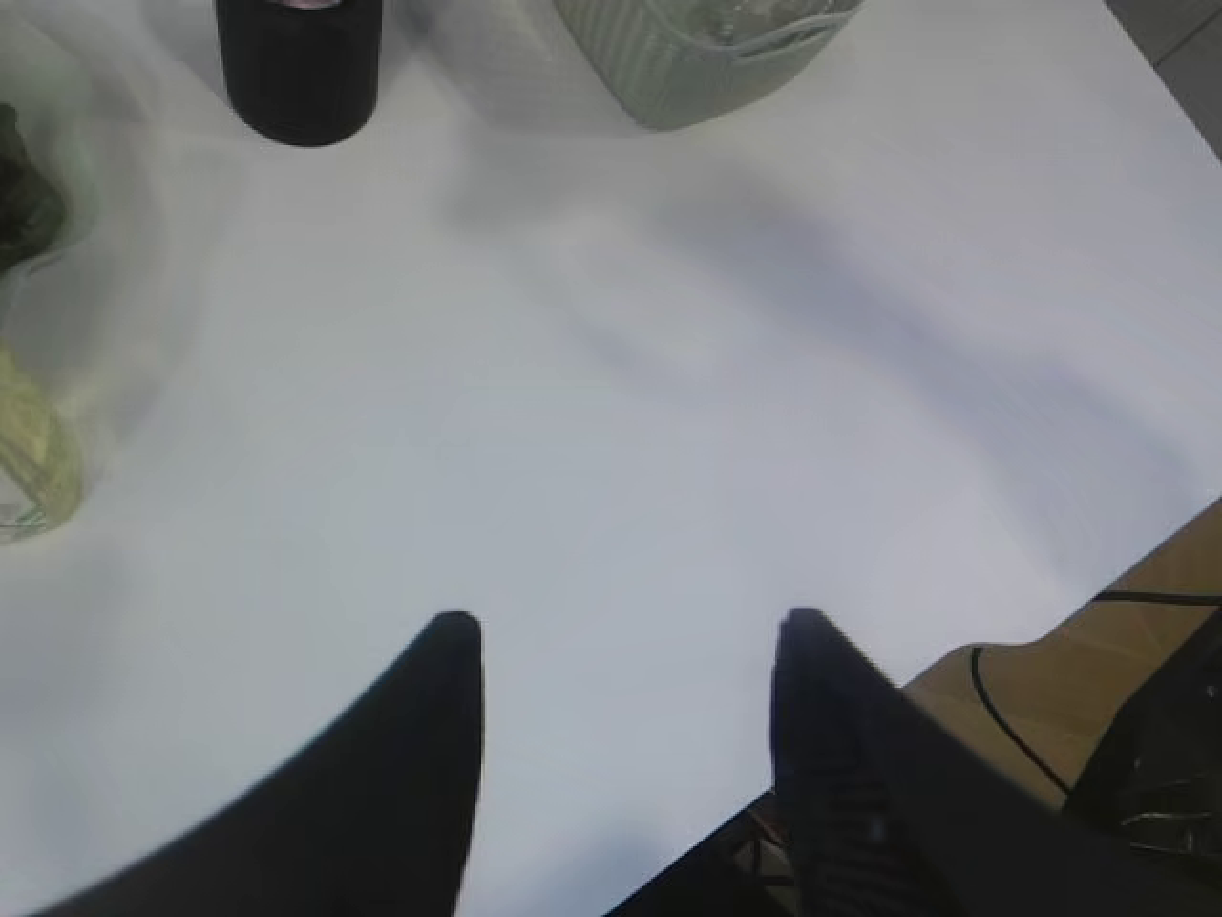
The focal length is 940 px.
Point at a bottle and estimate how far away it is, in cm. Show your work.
Position in the image: (298, 58)
Endpoints: (224, 73), (377, 73)
Apparent size = 377 − 224 = 153 px
Physical size ≈ 7.6 cm
Depth = focal length × physical size ÷ apparent size = 940 × 7.6 ÷ 153 = 46.7 cm
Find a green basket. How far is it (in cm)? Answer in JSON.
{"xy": [673, 77], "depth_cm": 51.8}
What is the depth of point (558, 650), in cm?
46.5
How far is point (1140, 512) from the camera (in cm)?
59.2
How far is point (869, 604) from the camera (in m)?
0.52
